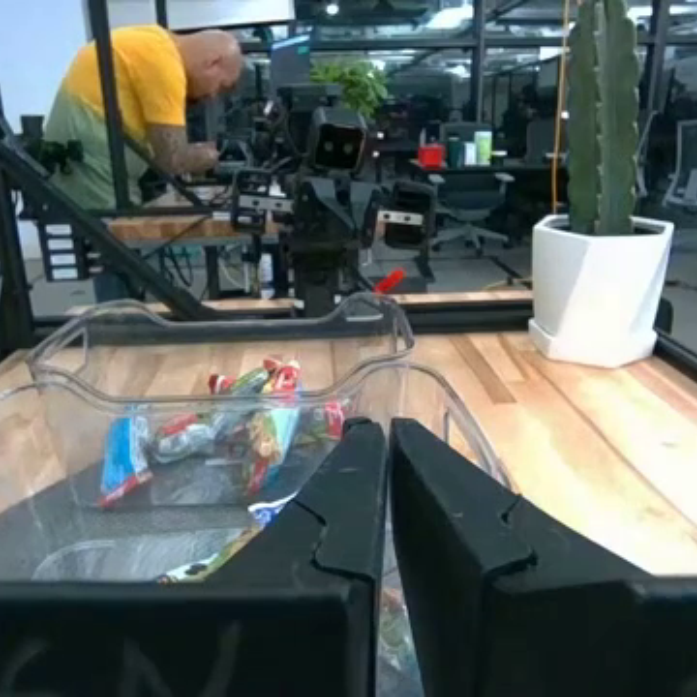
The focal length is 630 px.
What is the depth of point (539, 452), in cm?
49.0
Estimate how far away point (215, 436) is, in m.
0.47
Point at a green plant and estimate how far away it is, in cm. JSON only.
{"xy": [605, 35], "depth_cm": 58.4}
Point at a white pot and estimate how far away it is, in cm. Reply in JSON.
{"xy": [601, 273], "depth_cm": 61.6}
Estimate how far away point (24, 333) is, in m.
0.75
